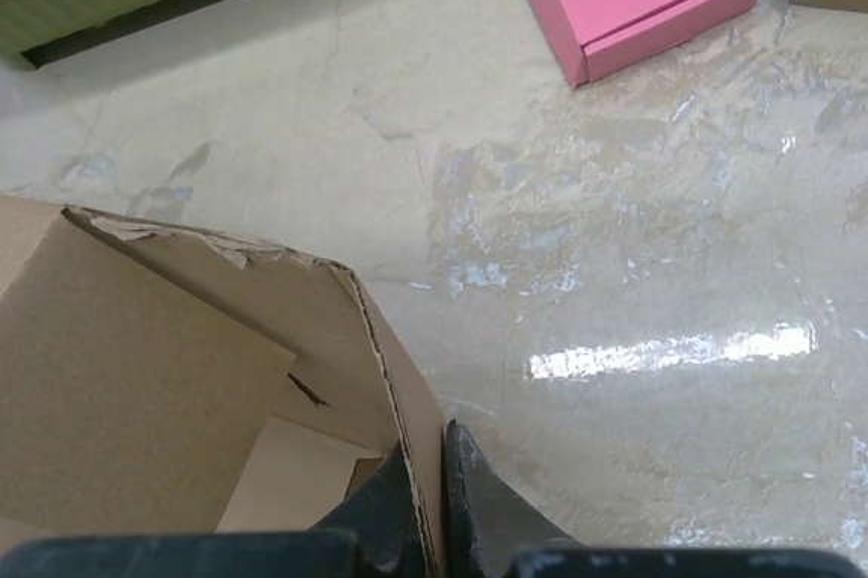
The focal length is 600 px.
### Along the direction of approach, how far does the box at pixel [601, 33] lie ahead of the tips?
20.2 cm

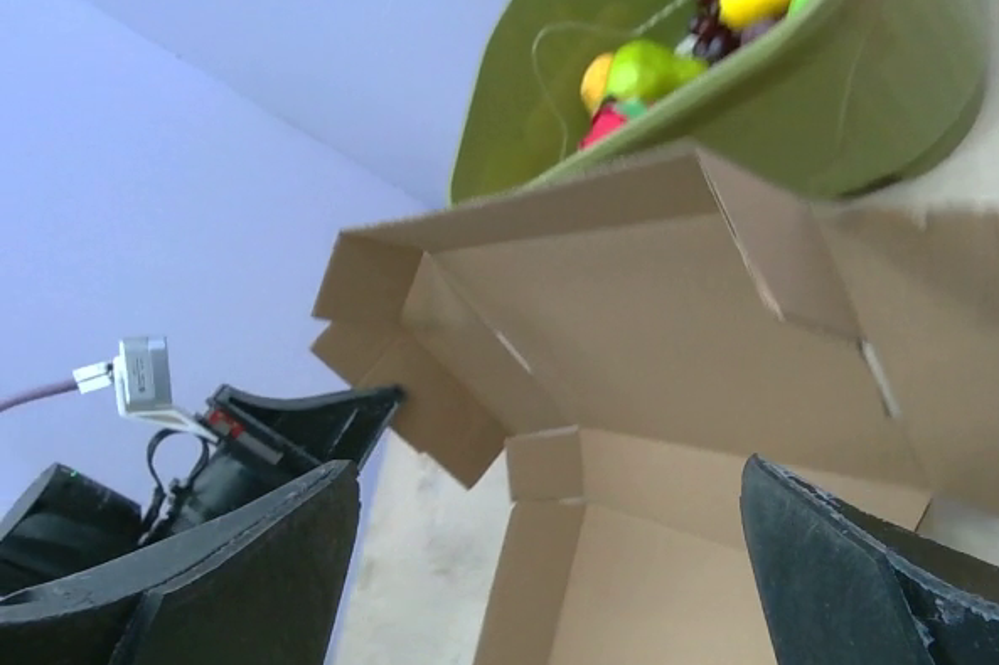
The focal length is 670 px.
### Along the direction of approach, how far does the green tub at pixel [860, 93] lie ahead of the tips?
26.5 cm

